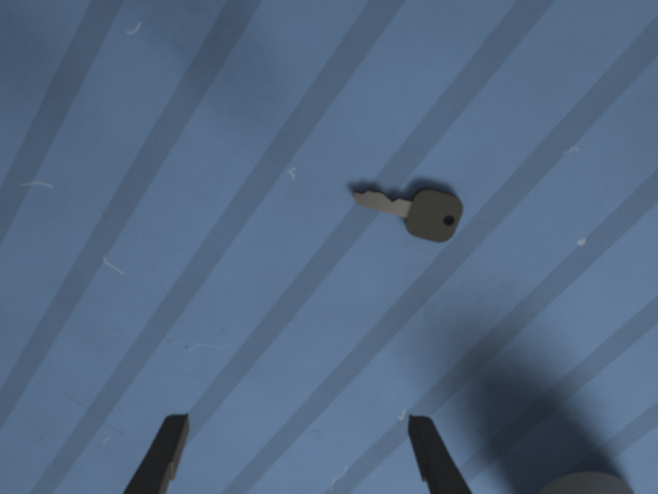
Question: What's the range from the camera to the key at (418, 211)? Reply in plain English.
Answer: Somewhere near 19.0 centimetres.

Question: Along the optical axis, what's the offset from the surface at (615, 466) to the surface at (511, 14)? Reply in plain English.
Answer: Around -6.7 centimetres, I think.

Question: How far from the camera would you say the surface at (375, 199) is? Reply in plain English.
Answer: Somewhere near 18.9 centimetres.

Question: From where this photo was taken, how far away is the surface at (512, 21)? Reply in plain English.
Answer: It's 17.0 centimetres away.

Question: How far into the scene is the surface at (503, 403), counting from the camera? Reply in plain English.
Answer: The surface at (503, 403) sits about 22.5 centimetres away.

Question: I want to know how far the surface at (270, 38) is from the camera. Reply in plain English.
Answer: Around 17.3 centimetres.

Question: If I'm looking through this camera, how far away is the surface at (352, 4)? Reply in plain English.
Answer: It's 16.9 centimetres away.

